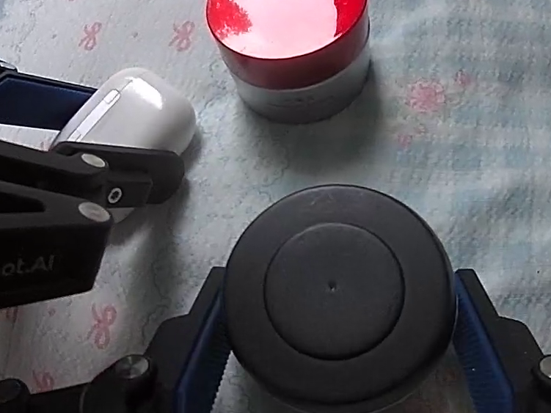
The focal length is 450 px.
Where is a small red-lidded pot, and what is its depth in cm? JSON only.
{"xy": [287, 9], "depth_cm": 13.2}
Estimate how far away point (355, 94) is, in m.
0.156
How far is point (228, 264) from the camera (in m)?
0.096
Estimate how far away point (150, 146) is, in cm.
13.9
